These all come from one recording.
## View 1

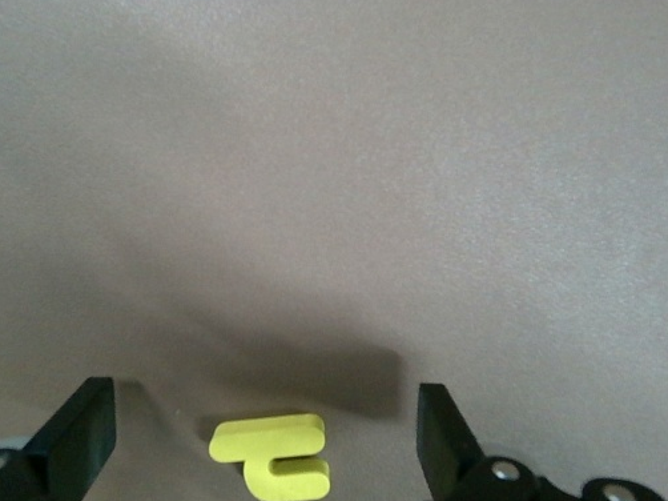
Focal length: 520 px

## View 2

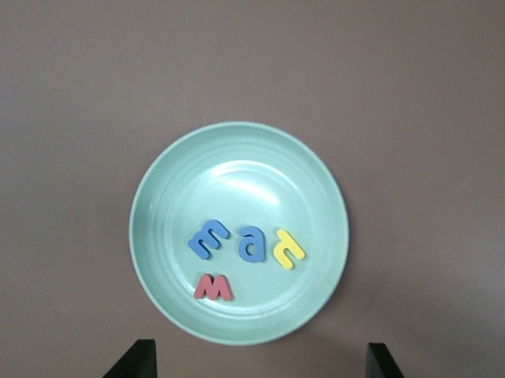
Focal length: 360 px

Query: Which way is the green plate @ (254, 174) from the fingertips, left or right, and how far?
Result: Left: 1.9 centimeters.
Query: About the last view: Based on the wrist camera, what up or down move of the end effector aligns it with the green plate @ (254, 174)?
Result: Up: 9.4 centimeters.
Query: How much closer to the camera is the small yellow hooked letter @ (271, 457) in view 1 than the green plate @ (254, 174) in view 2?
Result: 19.2 centimeters.
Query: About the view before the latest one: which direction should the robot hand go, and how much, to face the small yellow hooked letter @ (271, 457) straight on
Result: Right: 0.2 centimeters; down: 0.7 centimeters.
